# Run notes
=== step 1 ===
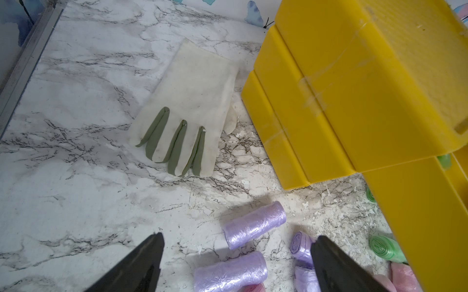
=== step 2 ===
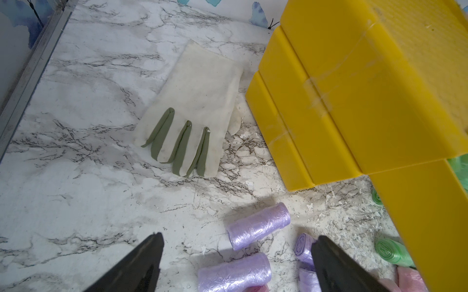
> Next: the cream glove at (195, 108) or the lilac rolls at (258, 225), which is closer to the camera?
lilac rolls
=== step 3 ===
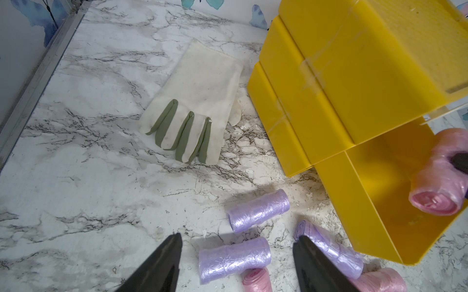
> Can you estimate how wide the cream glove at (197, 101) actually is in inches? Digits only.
5.5
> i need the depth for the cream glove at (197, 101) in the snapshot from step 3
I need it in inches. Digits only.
12.6
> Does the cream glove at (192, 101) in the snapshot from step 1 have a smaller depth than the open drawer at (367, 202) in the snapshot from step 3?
No.
